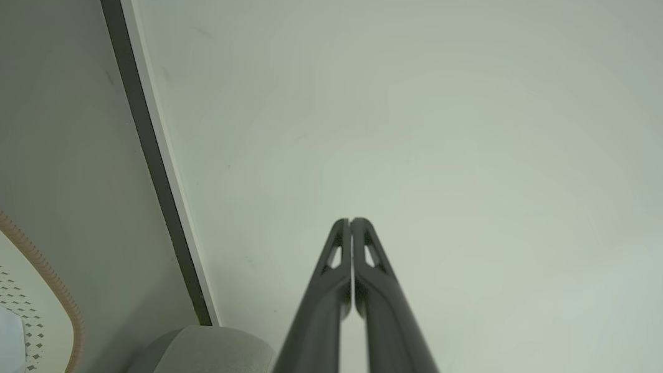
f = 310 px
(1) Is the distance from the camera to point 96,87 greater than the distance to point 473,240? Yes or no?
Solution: no
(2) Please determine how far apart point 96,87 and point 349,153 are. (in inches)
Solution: Approximately 20.4 inches.
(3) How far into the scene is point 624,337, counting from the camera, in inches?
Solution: Around 34.2 inches.
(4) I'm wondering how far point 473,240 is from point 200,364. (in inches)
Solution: I'd say 27.6 inches.
